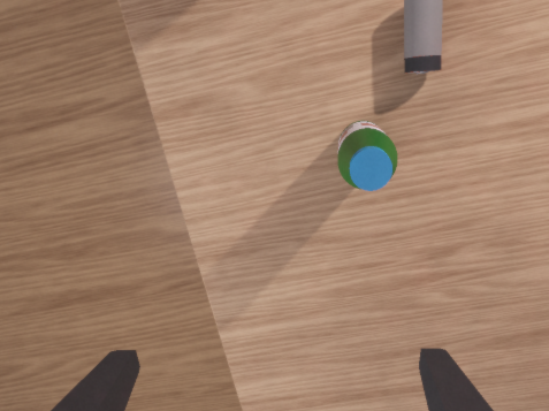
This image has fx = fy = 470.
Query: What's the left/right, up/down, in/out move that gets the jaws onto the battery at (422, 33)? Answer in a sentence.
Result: Along the gripper's own axes, the battery at (422, 33) is offset from the fingertips by 0.104 m right, 0.052 m up and 0.355 m forward.
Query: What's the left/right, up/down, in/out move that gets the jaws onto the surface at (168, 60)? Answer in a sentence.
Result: Along the gripper's own axes, the surface at (168, 60) is offset from the fingertips by 0.132 m left, 0.025 m up and 0.398 m forward.
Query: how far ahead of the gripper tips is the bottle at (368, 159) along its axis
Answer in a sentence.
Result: Moving straight along its axis, the tool tip reaches the level of the bottle at (368, 159) after 0.226 m.
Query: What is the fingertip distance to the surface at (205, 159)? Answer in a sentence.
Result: Right now, the surface at (205, 159) is 0.400 m from the gripper tips.
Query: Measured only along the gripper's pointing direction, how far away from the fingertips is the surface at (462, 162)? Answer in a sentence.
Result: The surface at (462, 162) lies ahead of the gripper tips, along the gripper axis, by 0.365 m.
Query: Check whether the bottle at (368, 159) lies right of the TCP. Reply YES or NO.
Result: YES
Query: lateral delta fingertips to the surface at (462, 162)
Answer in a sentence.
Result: I need to move sideways to line up with the surface at (462, 162), and the move is 0.160 m right.
